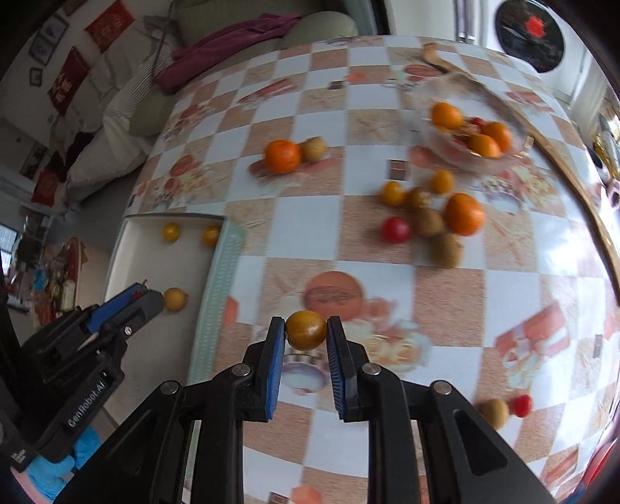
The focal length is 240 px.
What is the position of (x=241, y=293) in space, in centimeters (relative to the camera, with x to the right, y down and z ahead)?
(-6.0, 2.7, 22.0)

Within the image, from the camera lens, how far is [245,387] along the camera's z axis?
70mm

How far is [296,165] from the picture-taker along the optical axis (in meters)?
0.23

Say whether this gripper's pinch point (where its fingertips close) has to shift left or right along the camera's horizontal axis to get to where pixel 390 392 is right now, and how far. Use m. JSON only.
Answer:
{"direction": "right", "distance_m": 0.025}

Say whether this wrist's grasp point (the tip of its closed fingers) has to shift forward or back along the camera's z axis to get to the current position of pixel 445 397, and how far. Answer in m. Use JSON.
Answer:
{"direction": "back", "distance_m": 0.074}

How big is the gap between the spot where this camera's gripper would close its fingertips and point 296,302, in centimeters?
7.3

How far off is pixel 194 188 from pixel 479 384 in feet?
1.24

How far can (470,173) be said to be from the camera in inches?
7.13

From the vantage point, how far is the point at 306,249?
212 millimetres

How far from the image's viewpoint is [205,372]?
0.20 meters

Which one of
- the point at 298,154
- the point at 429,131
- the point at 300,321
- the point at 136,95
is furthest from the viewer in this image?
the point at 136,95

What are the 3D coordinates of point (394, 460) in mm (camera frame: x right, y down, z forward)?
(20, 44, 37)

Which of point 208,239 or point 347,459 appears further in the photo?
point 208,239

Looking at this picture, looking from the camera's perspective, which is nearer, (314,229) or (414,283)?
(414,283)

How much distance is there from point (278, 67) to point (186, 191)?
27.8 cm

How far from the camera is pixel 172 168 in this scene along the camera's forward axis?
12.61 inches

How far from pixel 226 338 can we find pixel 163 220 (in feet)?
0.54

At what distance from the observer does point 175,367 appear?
0.707 ft

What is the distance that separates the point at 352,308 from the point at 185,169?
30.4 centimetres

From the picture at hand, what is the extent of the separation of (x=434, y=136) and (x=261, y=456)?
0.33 metres

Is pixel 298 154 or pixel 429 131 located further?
pixel 298 154

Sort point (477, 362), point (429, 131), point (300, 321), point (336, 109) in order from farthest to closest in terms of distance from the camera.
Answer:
1. point (336, 109)
2. point (429, 131)
3. point (477, 362)
4. point (300, 321)

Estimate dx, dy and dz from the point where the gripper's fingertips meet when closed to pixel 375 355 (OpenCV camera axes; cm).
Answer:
(5.4, 3.4, 4.1)

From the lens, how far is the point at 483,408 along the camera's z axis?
0.12 meters

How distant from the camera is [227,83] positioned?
352mm

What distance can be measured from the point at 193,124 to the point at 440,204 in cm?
41.0

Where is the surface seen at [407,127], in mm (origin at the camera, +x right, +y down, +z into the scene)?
(114, -151, 214)
